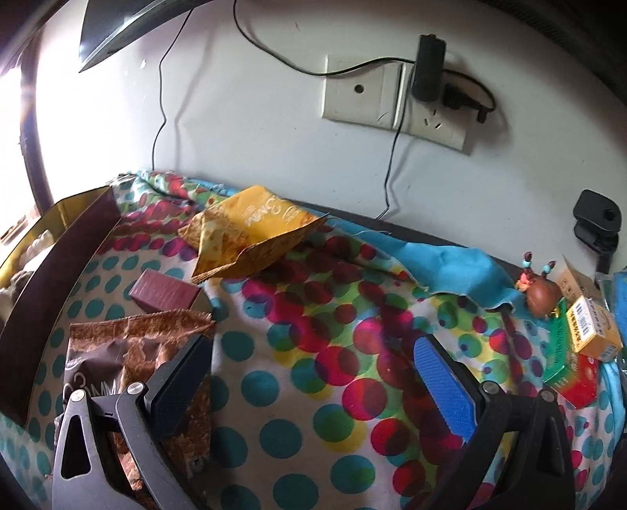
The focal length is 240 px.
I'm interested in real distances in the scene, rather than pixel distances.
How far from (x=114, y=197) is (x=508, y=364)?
504mm

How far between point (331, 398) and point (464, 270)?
0.560 feet

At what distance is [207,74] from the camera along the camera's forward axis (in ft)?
0.822

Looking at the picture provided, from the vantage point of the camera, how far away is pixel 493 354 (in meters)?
0.149

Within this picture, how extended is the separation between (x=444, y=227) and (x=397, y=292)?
0.146 m

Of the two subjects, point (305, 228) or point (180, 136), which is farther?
point (180, 136)

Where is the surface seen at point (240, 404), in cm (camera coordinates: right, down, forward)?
(-4.4, 8.4, 12.5)

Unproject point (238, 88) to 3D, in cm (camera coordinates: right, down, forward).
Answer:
(-10.2, -24.6, 25.7)

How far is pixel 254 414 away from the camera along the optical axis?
122 mm

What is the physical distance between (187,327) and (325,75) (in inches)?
11.15

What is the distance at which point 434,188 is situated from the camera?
10.23 inches

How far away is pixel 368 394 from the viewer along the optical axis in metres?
0.132

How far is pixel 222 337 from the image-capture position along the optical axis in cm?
16.1

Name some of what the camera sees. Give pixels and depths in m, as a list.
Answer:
- crinkly brown packet [118,353]: 0.096 m

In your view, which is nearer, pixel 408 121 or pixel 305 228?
pixel 305 228

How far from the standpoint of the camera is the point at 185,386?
2.96 inches

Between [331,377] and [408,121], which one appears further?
[408,121]

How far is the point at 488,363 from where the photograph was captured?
0.144 m
